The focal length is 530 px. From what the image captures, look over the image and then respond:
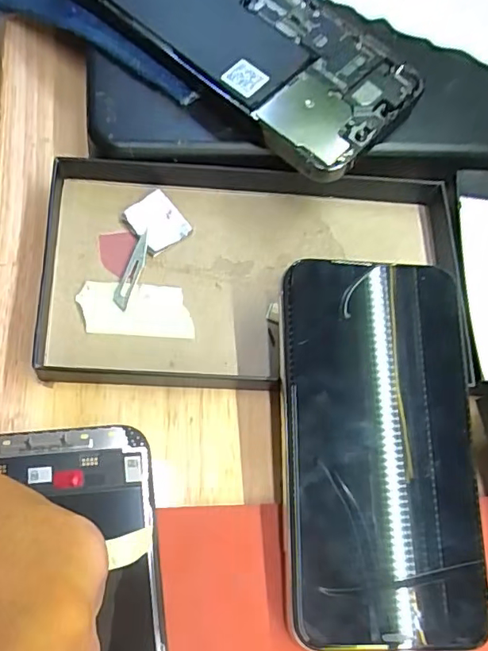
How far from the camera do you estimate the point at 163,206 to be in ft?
0.799

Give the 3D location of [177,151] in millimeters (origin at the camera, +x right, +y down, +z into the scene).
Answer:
(-30, -73, 240)

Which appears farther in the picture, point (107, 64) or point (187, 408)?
point (107, 64)

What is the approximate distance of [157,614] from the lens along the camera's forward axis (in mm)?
164

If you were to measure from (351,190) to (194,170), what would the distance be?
7.2cm

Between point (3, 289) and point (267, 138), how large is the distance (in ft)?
0.416

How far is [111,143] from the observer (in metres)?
0.235

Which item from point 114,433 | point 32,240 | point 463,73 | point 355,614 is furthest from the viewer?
point 463,73

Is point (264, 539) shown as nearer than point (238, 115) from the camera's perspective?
Yes

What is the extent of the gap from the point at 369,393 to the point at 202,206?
11.5 centimetres

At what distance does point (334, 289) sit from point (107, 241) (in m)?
0.099

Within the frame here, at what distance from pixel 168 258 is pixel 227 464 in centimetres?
9.4

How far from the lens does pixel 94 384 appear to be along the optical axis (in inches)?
8.14

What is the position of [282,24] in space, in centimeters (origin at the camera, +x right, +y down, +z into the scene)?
(1.5, -13.1, 26.5)

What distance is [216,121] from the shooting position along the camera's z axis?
0.246 meters

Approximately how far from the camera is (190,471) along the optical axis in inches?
7.73

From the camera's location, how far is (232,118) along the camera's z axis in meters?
0.243

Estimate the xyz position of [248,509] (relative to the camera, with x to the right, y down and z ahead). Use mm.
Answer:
(2, 68, 186)

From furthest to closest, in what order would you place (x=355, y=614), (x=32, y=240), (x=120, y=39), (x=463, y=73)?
(x=463, y=73) → (x=120, y=39) → (x=32, y=240) → (x=355, y=614)

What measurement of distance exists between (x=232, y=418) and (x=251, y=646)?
0.085m

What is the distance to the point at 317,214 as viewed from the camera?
10.16 inches

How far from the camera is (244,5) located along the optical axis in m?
0.266

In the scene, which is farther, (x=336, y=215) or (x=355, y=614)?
(x=336, y=215)
